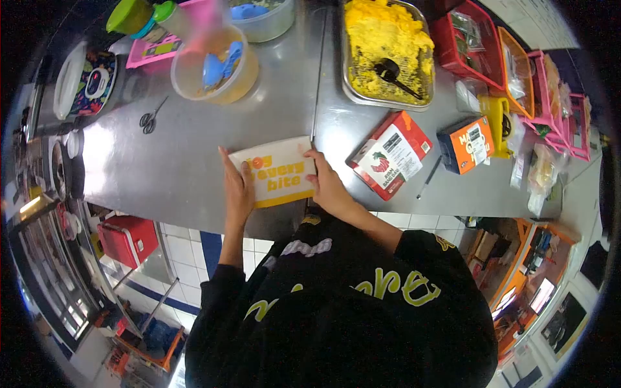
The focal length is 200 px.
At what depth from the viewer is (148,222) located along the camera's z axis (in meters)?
1.166

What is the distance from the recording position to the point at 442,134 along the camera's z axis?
42.0cm

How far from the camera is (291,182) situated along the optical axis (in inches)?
15.62

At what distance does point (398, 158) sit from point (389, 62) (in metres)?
0.213

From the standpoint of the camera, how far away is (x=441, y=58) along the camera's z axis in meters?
0.362

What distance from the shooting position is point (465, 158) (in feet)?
1.277

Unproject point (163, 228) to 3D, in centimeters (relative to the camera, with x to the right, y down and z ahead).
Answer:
(-131.7, 31.5, 140.2)

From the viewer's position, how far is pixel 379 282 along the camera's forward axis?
0.706ft

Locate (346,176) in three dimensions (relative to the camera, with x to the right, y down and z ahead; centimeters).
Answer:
(8.2, -3.8, 46.4)

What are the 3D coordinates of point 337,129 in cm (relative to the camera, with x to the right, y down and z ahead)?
(6.0, -14.4, 43.4)

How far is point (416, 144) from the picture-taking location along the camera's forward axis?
381 millimetres

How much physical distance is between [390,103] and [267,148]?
0.266 m

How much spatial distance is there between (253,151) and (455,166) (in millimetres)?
486

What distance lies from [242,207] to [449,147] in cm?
50.2

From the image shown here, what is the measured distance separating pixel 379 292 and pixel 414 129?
13.28 inches

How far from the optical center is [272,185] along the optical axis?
1.286 feet

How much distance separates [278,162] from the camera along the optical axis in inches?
15.17
